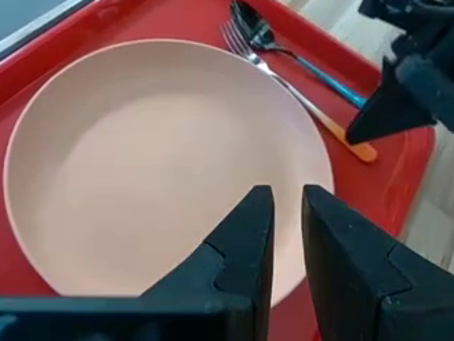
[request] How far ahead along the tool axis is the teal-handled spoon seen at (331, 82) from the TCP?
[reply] 37.2 cm
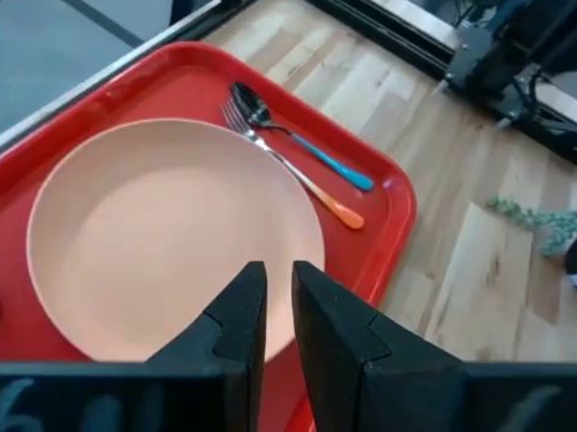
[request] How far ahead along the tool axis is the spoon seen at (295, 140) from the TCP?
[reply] 38.8 cm
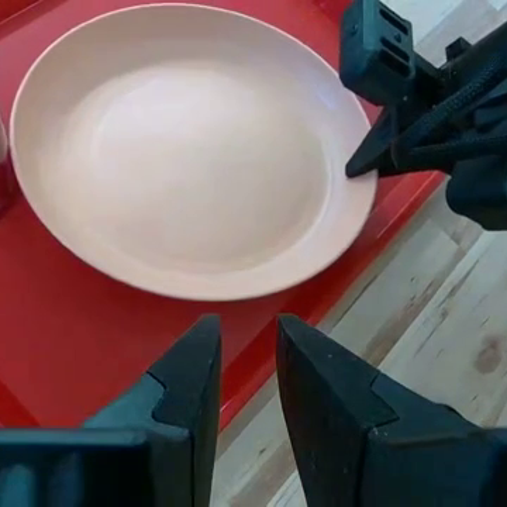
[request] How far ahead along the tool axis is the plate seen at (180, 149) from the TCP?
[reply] 26.4 cm
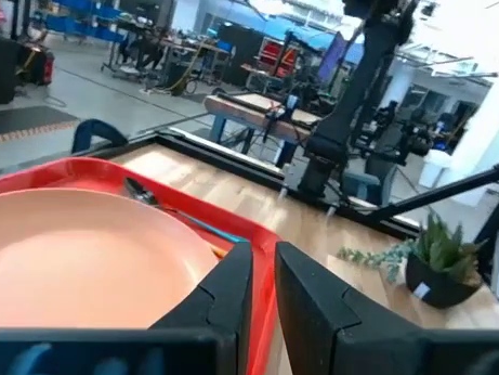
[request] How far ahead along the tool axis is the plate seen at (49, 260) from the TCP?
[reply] 19.9 cm
